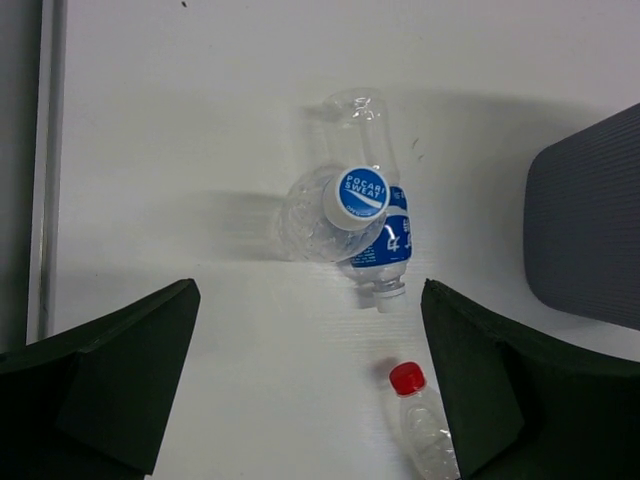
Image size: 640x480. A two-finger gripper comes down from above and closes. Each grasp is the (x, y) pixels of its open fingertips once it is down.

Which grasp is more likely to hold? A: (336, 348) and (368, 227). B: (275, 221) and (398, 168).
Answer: B

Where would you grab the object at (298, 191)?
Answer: [[328, 266], [360, 148]]

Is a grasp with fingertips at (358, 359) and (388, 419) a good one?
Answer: No

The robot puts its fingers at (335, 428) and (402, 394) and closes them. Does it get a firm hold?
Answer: No

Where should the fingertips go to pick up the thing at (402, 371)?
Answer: [[376, 355], [427, 387]]

